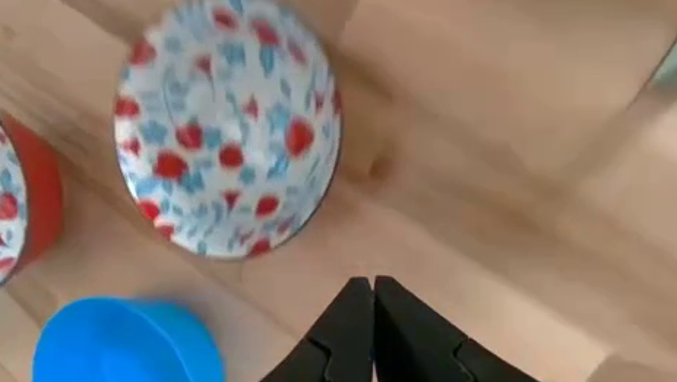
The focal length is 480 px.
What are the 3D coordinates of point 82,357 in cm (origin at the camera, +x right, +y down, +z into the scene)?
(-16.3, 10.6, 29.2)

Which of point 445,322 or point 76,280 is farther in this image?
point 76,280

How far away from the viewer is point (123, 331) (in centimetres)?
29.3

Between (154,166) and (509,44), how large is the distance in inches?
7.32

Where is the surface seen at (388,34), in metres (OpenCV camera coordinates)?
(0.025, -0.079, 0.246)

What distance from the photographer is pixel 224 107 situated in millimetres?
264

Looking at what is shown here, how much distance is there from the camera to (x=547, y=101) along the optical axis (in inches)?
8.80

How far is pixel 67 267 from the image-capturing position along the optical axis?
0.323 metres

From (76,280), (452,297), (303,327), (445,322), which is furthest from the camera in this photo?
(76,280)

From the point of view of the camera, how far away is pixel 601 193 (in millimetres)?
218

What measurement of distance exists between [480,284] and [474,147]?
6.8 cm

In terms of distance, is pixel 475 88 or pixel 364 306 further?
pixel 475 88

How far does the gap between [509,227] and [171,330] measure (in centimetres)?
18.5

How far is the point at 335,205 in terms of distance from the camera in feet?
0.849

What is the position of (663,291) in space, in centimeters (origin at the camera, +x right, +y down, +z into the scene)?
(14.6, 4.5, 21.1)

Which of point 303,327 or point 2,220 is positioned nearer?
point 303,327

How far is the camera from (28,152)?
0.272 metres

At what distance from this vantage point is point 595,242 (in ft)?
0.719

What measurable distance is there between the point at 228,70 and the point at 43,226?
14.9cm

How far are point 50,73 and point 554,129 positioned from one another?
1.031 ft

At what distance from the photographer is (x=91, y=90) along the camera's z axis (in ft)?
1.012

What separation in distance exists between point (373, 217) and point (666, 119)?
0.456 feet

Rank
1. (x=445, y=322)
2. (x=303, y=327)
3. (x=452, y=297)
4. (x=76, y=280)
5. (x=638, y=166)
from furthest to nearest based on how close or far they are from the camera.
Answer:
(x=76, y=280)
(x=303, y=327)
(x=452, y=297)
(x=638, y=166)
(x=445, y=322)
